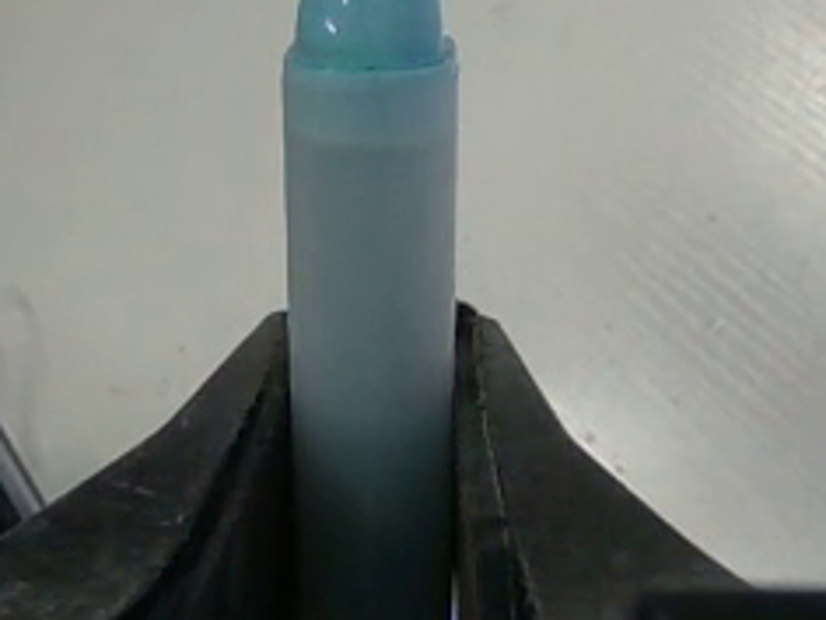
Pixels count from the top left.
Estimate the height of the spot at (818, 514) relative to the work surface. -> 0.0 in
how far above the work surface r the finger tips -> 11.2 in
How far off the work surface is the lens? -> 16.0 in
